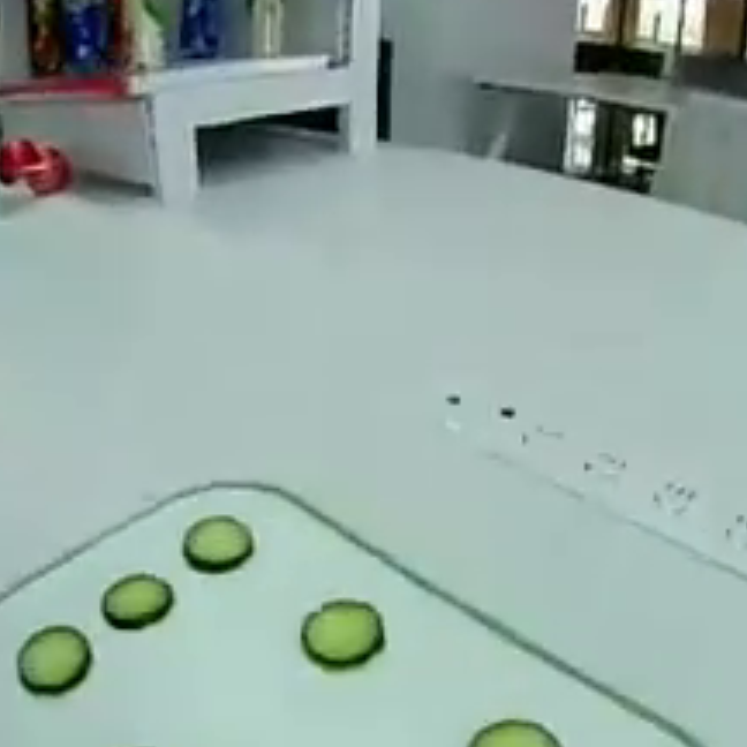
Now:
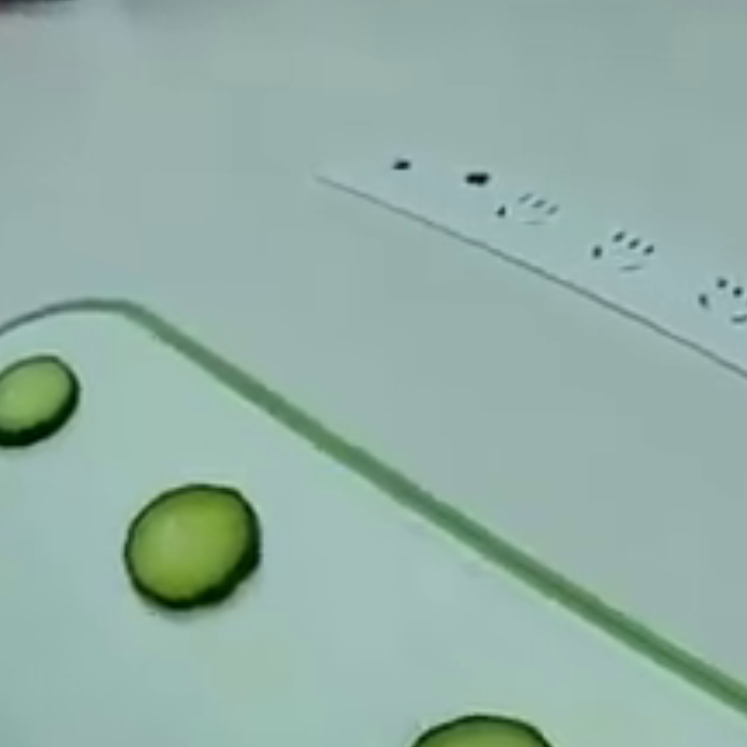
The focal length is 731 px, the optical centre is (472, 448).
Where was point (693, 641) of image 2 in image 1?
[636, 693]
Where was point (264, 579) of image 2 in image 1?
[388, 653]
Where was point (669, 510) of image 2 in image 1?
[625, 625]
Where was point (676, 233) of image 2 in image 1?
[644, 451]
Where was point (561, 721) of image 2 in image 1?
[559, 728]
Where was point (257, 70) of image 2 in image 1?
[338, 305]
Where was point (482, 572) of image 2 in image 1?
[515, 654]
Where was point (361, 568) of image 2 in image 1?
[446, 650]
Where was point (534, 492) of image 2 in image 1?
[545, 614]
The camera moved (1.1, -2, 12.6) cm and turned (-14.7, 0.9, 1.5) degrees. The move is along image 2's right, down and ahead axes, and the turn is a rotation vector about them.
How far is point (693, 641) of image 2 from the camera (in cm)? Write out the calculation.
Same point in image 1: (636, 693)
Lens distortion: too large to triangulate
Depth ≈ 15.1 cm
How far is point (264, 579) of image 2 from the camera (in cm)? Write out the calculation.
Same point in image 1: (388, 653)
Lens distortion: too large to triangulate
Depth ≈ 15.4 cm
